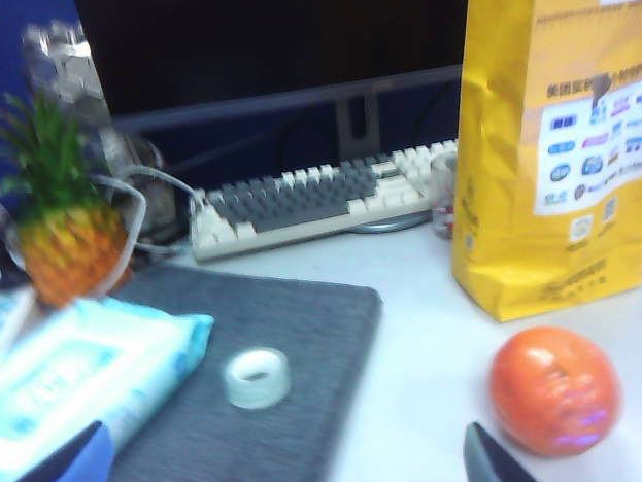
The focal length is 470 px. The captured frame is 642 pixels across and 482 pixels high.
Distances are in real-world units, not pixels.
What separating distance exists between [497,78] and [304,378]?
0.256 meters

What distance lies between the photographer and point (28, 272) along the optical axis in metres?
0.475

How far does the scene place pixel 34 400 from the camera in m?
0.299

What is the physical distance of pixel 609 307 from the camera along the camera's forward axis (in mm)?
417

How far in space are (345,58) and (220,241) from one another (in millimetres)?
256

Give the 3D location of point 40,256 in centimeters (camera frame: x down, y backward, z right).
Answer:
(1.5, -45.6, -26.8)

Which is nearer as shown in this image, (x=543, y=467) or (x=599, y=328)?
(x=543, y=467)

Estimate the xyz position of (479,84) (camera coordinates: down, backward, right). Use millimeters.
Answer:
(-119, -355, 121)

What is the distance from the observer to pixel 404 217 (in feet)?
1.954

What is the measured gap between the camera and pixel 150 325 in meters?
0.359

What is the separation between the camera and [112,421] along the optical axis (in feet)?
0.942

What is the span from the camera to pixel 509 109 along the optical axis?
0.323 meters

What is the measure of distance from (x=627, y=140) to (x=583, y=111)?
6.4cm

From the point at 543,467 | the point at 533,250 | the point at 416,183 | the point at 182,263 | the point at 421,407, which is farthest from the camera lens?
the point at 416,183

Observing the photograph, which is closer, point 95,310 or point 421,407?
point 421,407

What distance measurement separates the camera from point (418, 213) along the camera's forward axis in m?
0.599

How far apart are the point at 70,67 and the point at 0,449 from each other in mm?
398

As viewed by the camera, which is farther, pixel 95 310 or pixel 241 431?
pixel 95 310

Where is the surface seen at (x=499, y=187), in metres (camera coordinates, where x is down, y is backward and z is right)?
(-0.041, -0.355, 0.136)

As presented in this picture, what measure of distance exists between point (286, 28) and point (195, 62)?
4.11 inches

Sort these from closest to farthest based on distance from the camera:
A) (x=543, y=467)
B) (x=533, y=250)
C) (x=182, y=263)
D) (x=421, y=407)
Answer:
(x=543, y=467), (x=421, y=407), (x=533, y=250), (x=182, y=263)

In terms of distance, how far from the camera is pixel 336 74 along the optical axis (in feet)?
1.770

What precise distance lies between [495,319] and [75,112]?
0.488m
